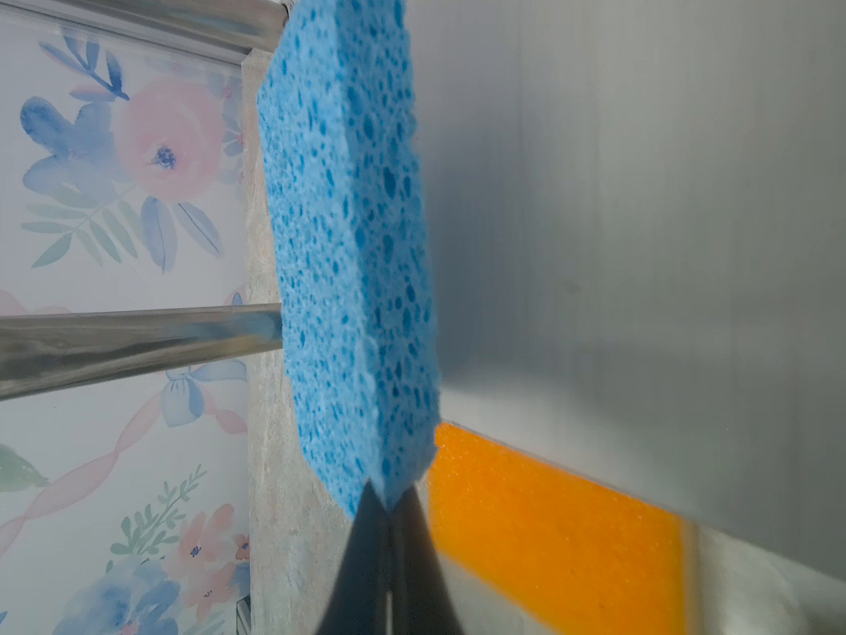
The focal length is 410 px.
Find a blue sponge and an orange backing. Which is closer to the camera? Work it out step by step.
Blue sponge: at (337, 123), depth ≈ 7.9 cm
Orange backing: at (579, 550), depth ≈ 14.7 cm
Compare the depths: 7.9 < 14.7
Answer: blue sponge
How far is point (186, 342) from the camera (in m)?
0.204
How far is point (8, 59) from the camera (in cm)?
42.6
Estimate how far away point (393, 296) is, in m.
0.080
